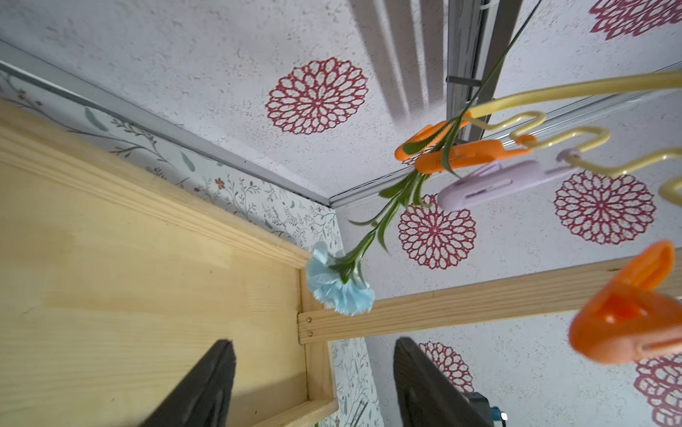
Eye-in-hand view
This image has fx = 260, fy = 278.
depth from camera for the spot at pixel (488, 233)
Measure in centimetres.

73.4 centimeters

Tell me which of the spot at pixel (139, 257) and the spot at pixel (57, 140) sits nearer to the lens.

The spot at pixel (57, 140)

Calculate the distance from the spot at pixel (139, 257) to the spot at pixel (220, 300). Measure in centimetres.

10.6 centimeters

Estimate the camera's range to the spot at pixel (193, 321). Measure in centimetres.

26.7 centimeters

Need depth of the spot at pixel (220, 300) from the camera. Measure in centimetres.

30.6 centimeters

Give me the depth of the spot at pixel (215, 336). Measure in centimetres.

28.6 centimeters

Work out how far the spot at pixel (274, 48) is from the camera's viewpoint. Measure in centimetres.

29.6 centimeters

